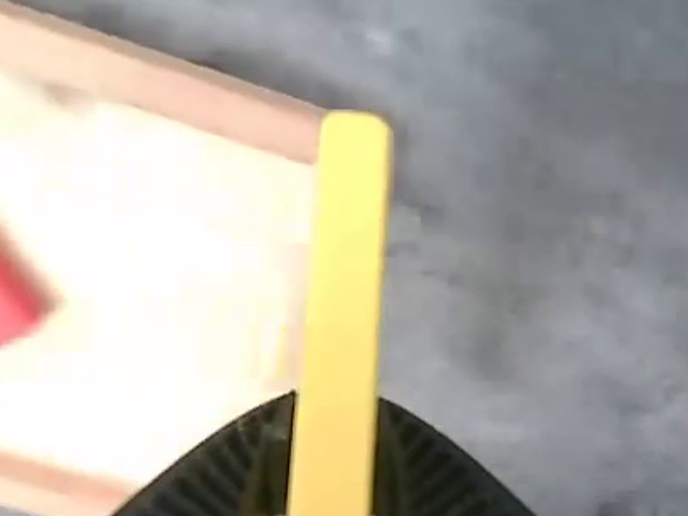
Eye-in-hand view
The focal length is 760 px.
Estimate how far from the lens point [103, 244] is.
Estimated at 16.8cm.
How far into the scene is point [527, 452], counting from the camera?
Maybe 18.8cm.
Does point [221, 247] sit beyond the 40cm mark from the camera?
no
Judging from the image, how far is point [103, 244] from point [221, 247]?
I'd say 2.6cm.
